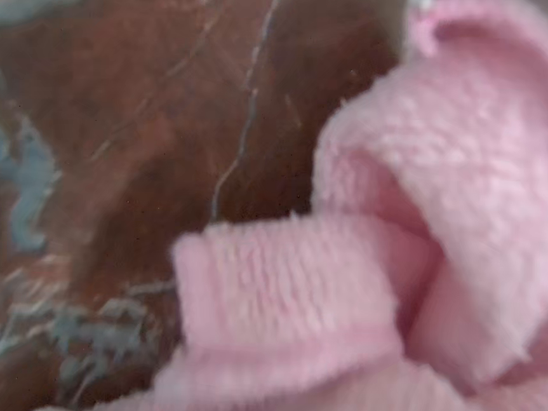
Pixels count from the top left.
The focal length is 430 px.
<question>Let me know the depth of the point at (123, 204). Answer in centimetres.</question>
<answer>8.6 cm from the camera.</answer>
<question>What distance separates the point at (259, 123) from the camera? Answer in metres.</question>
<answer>The camera is 0.085 m from the point at (259, 123).</answer>
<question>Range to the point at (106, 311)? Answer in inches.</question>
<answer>The depth is 3.7 in.</answer>
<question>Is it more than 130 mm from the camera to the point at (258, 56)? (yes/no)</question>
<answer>no</answer>
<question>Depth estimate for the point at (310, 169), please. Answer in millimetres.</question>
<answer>91 mm from the camera.</answer>
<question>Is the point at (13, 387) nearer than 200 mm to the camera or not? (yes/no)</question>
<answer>yes</answer>
